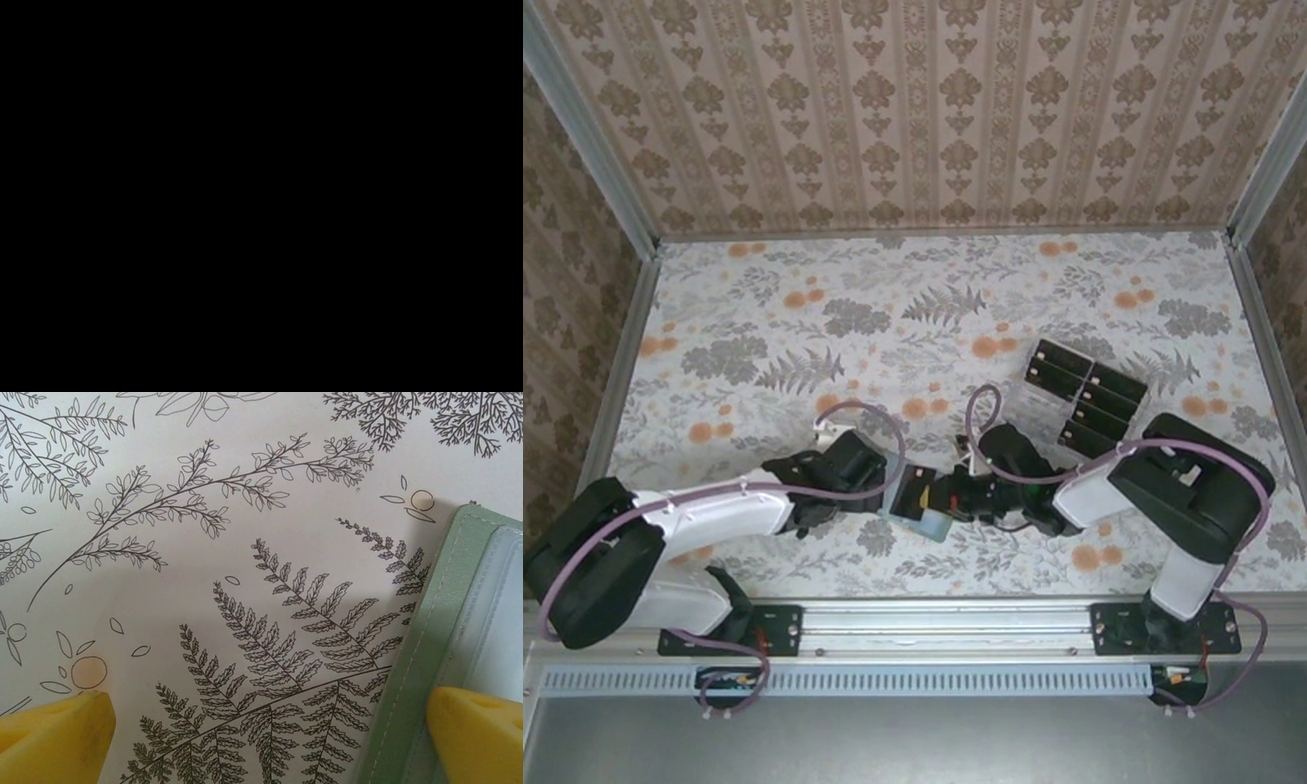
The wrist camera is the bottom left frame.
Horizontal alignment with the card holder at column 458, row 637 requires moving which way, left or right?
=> right
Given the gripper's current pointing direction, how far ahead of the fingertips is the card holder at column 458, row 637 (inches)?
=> 0.3
